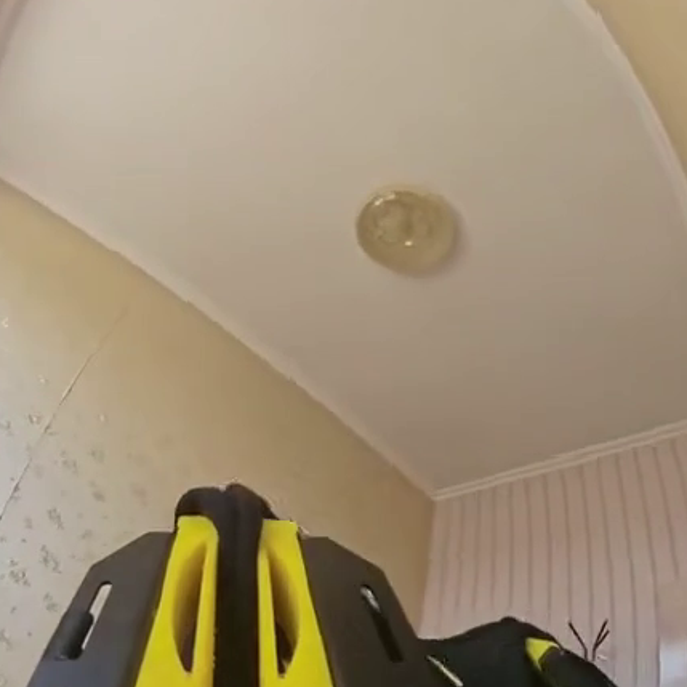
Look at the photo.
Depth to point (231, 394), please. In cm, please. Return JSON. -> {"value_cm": 292}
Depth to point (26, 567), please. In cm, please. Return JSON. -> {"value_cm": 151}
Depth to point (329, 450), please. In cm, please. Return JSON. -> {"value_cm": 335}
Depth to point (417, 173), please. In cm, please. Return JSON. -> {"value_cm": 212}
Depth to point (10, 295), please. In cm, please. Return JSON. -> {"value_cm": 215}
